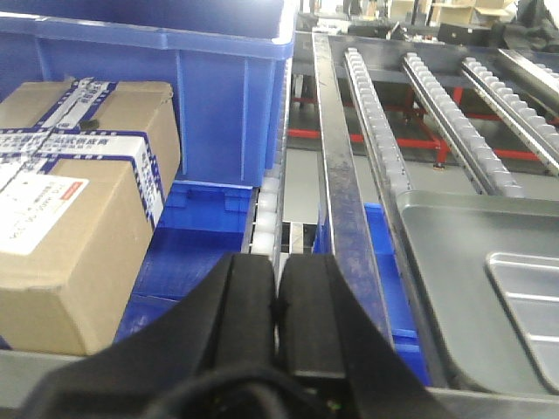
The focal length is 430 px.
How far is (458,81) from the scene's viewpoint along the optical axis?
1.17m

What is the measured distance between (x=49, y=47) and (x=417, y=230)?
0.39m

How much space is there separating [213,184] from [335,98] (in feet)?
1.25

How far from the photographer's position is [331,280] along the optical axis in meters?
0.10

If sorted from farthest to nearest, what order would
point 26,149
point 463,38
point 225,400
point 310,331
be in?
point 463,38, point 26,149, point 310,331, point 225,400

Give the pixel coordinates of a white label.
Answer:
(35, 215)

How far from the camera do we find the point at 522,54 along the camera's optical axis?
43.85 inches

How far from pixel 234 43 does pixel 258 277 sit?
1.005 ft

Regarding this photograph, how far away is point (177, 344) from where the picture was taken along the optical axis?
7.4 cm

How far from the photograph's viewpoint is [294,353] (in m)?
0.08

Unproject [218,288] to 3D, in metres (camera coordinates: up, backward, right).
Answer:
(-0.022, -0.098, -0.012)

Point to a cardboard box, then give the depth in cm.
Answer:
[71,200], 27.7 cm

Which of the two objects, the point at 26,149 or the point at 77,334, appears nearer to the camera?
the point at 77,334

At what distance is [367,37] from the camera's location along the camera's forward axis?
48.95 inches

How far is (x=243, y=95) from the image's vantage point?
41.0cm

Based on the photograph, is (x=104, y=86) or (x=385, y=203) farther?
(x=385, y=203)

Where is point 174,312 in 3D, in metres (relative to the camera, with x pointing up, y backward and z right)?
(-0.024, -0.087, -0.019)

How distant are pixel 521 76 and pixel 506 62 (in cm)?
8.0

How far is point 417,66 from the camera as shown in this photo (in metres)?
1.07
